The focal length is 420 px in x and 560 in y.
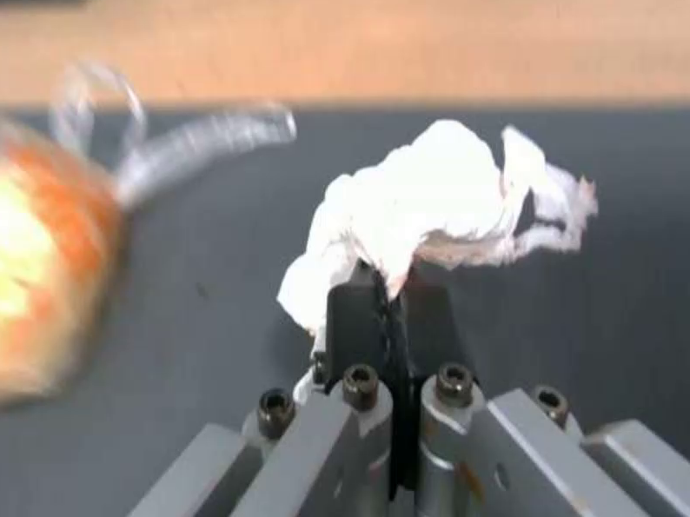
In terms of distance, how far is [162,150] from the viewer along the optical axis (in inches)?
8.49

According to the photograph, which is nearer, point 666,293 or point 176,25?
point 666,293

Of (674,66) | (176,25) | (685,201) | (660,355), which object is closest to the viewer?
(660,355)

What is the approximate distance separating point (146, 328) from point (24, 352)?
0.132 feet

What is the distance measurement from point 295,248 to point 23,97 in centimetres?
20.3

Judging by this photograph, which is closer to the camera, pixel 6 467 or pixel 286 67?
pixel 6 467

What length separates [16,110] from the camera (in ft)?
0.815

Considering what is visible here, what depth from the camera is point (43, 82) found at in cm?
26.2

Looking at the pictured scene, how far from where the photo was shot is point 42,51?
0.930 feet

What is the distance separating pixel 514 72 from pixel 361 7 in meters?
0.104

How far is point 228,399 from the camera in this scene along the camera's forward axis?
14.6 cm

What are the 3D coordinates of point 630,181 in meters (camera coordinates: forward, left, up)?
(0.179, -0.121, 0.025)

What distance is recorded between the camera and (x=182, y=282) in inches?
6.80

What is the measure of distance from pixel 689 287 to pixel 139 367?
7.90 inches

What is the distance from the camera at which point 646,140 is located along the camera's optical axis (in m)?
0.190

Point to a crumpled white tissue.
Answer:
[438, 197]

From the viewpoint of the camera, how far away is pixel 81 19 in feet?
0.993

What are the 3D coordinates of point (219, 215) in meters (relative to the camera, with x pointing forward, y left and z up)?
(0.191, 0.056, 0.014)
